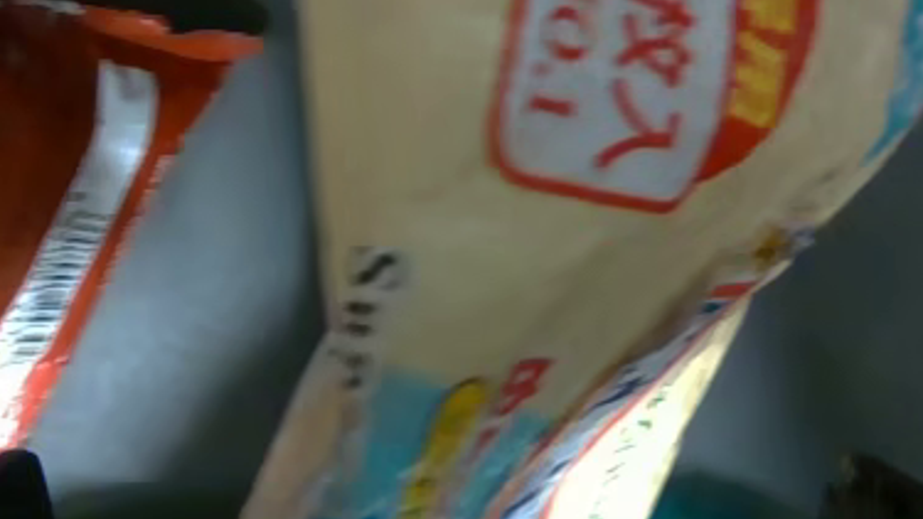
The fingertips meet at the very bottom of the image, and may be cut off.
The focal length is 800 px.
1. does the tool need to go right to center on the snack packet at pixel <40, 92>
No
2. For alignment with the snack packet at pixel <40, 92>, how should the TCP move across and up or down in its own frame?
2.0 in to the left, 1.6 in up
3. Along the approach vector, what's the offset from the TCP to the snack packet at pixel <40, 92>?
About 1.3 in
